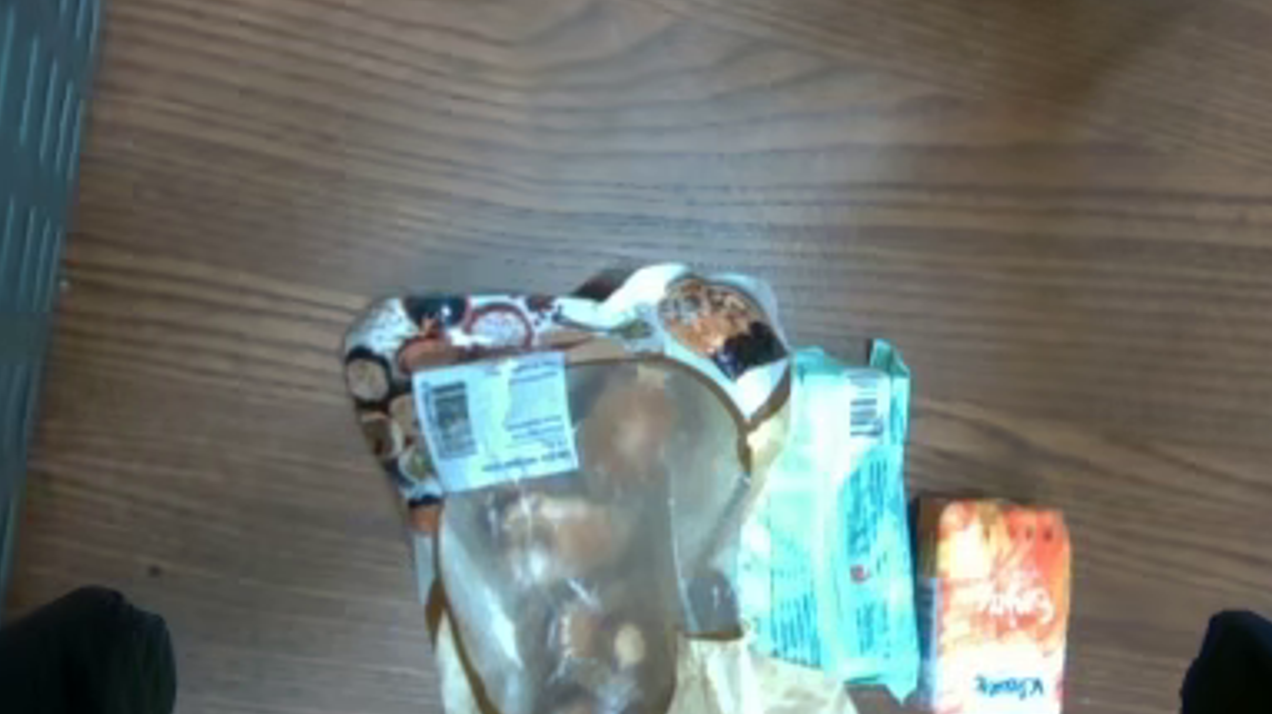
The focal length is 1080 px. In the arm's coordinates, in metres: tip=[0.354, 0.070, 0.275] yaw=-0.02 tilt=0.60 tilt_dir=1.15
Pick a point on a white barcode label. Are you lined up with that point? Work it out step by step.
White barcode label: at (489, 406)
Where the gripper would land, going straight down: (455, 453)
Offset right in the image ≈ 0.010 m
Offset up in the image ≈ 0.015 m
Image right, in the arm's axes = (cos(yaw), sin(yaw)) = (cos(-0.02), sin(-0.02)) = (1.000, -0.020)
Image up, in the arm's axes = (-sin(yaw), cos(yaw)) = (0.020, 1.000)
Move = offset right * image right + offset up * image up = 0.010 * (1.000, -0.020) + 0.015 * (0.020, 1.000) = (0.010, 0.015) m
Goal = tip + move = (0.354, 0.070) + (0.010, 0.015) = (0.364, 0.085) m
Length of the move = sqrt(0.010^2 + 0.015^2) = 0.018 m
Lined up (within 0.02 m)? 0.018 < 0.02, so yes
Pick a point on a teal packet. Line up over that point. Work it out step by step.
Teal packet: at (821, 549)
Where the gripper would land, going straight down: (455, 453)
Offset right in the image ≈ 0.126 m
Offset up in the image ≈ -0.033 m
Image right, in the arm's axes = (cos(yaw), sin(yaw)) = (cos(-0.02), sin(-0.02)) = (1.000, -0.020)
Image up, in the arm's axes = (-sin(yaw), cos(yaw)) = (0.020, 1.000)
Move = offset right * image right + offset up * image up = 0.126 * (1.000, -0.020) + (-0.033) * (0.020, 1.000) = (0.125, -0.036) m
Goal = tip + move = (0.354, 0.070) + (0.125, -0.036) = (0.479, 0.034) m
Length of the move = sqrt(0.125^2 + (-0.036)^2) = 0.130 m
Already lined up (within 0.02 m)? 0.130 >= 0.02, so no
